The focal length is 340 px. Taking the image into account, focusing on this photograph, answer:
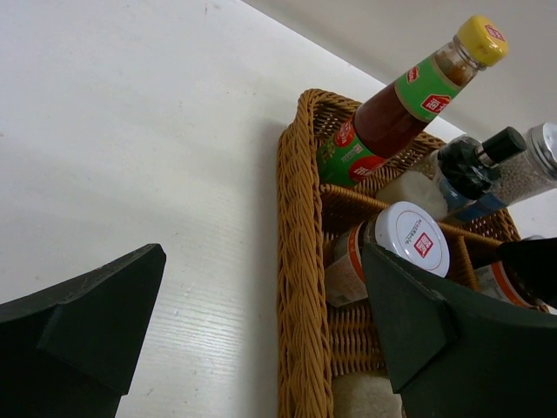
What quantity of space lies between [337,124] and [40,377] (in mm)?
350

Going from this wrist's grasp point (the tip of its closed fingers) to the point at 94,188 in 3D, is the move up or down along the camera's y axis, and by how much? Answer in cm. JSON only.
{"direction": "up", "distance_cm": 3.5}

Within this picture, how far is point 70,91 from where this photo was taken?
27.9 cm

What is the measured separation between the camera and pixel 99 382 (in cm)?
9.7

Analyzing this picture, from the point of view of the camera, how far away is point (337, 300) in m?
0.278

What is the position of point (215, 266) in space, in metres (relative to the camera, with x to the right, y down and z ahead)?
(-0.045, 0.042, 0.267)

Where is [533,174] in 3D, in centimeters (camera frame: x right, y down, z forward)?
(23.9, -3.6, 30.7)

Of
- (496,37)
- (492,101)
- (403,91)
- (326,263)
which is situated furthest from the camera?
(492,101)

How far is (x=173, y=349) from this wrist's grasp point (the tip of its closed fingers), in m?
0.123

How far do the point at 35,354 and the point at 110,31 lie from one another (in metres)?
0.348

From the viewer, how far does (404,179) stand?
0.350 meters

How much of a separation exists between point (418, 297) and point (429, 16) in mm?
535

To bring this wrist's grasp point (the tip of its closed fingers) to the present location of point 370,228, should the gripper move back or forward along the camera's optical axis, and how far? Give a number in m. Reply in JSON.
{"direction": "forward", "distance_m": 0.092}

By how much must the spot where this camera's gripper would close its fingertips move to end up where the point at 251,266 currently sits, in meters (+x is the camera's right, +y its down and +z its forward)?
(-0.012, 0.027, 0.133)

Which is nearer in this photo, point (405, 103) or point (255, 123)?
point (405, 103)

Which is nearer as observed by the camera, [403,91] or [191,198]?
[403,91]

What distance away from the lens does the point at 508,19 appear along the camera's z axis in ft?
1.563

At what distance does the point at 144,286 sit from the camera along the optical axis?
129mm

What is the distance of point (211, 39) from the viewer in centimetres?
39.4

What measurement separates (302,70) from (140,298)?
1.331 feet

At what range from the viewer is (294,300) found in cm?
25.2

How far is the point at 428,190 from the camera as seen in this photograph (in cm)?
32.6

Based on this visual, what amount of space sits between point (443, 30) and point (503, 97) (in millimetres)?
184

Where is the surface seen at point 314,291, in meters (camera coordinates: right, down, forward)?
(0.028, 0.051, 0.225)

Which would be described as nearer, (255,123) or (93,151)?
(93,151)

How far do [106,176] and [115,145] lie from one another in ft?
0.101

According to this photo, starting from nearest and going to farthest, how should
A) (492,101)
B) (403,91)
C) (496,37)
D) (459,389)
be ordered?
(459,389)
(496,37)
(403,91)
(492,101)
